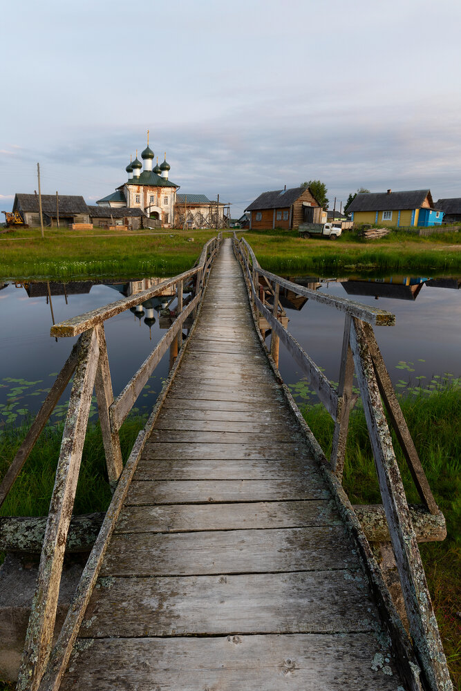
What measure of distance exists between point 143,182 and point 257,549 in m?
64.3

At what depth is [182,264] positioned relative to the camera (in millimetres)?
22641

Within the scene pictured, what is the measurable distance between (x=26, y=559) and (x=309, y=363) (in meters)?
2.75

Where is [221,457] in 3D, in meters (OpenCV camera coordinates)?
(-0.08, 0.96, 3.19)

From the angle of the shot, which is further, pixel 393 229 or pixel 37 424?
pixel 393 229

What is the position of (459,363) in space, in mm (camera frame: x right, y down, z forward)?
(6060, 467, 9898)

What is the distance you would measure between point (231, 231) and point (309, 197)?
1282 cm

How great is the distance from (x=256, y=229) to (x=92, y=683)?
49520 millimetres

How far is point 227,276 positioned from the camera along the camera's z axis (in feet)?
49.5

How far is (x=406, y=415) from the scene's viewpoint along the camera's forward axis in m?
5.86

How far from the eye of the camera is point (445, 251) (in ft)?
97.8

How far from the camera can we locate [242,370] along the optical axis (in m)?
5.48

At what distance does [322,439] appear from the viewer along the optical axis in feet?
17.4

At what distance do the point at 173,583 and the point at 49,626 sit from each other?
617mm

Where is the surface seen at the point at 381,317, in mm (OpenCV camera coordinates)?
(861, -159, 2125)

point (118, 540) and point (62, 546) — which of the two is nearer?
point (62, 546)

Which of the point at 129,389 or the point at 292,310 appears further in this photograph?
the point at 292,310

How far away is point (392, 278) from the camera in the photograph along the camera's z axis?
79.8ft

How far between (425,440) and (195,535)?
432 cm

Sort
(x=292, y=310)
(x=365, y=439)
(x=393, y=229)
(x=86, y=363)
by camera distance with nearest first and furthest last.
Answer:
(x=86, y=363) < (x=365, y=439) < (x=292, y=310) < (x=393, y=229)

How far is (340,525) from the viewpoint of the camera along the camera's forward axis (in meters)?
2.38

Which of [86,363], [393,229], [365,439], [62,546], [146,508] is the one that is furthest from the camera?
[393,229]

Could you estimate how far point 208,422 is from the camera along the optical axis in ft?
12.5
